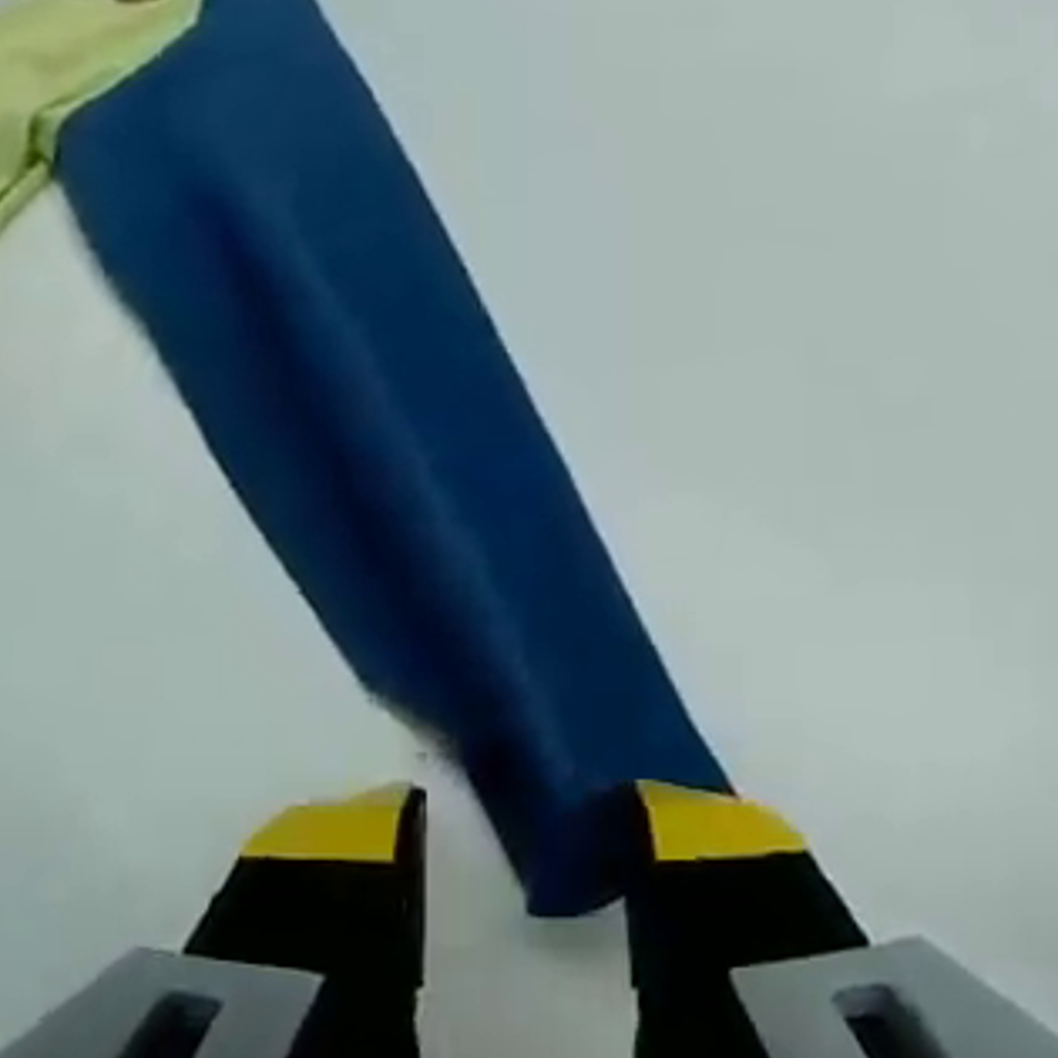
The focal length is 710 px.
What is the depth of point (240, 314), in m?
0.172
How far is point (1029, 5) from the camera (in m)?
0.352
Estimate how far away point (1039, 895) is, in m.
0.106
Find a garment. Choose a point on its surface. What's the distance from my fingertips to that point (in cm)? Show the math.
Where the fingertips would meet: at (583, 771), depth ~ 12.8 cm
Garment: at (260, 223), depth ~ 18.1 cm
Forward = object depth - fingertip depth = 18.1 - 12.8 = 5.3 cm
Right of the fingertips ~ -8.5 cm
Down from the fingertips ~ -12.8 cm
Total distance = sqrt(forward**2 + right**2 + down**2) = sqrt(5.3**2 + (-8.5)**2 + (-12.8)**2) = 16.3 cm
